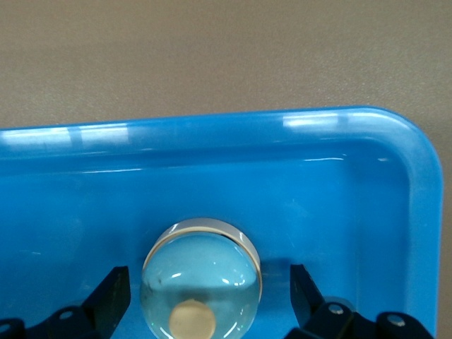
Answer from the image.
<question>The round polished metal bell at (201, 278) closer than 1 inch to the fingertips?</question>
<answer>no</answer>
